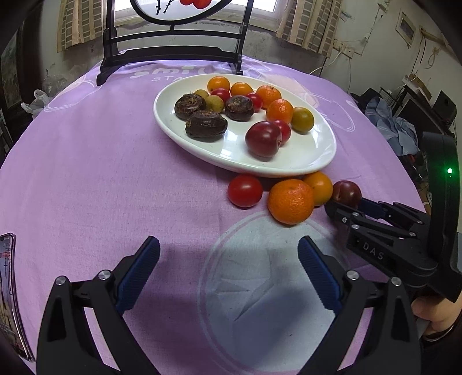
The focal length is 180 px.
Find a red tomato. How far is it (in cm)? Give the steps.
Pixel: (245, 191)
Edge pixels: (240, 208), (249, 175)
Apparent size = sqrt((249 - 240)^2 + (208 - 175)^2) = 34 px
Actual size ≈ 3.0 cm
Depth = focal length * actual size / apparent size = 180 * 3.0 / 34 = 15.9 cm
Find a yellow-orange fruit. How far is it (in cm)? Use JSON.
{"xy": [319, 187], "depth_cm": 16.3}
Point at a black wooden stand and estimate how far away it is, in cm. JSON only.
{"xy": [173, 54], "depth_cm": 33.4}
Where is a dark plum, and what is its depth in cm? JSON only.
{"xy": [346, 194], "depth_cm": 16.3}
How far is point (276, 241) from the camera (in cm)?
15.2
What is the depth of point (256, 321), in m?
0.109
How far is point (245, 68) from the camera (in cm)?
41.3
